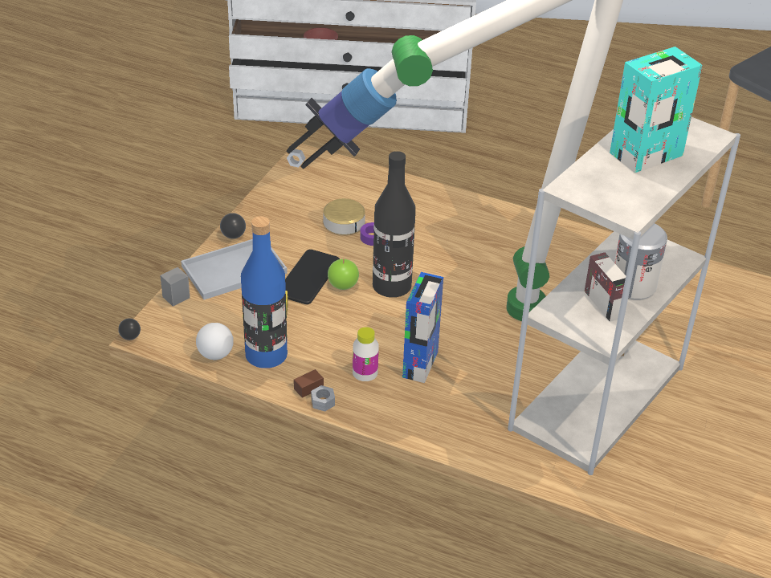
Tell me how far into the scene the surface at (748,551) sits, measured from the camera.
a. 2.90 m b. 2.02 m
b
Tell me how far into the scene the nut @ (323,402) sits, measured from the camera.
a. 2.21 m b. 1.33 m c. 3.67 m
a
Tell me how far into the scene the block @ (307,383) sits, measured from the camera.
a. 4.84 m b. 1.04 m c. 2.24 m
c
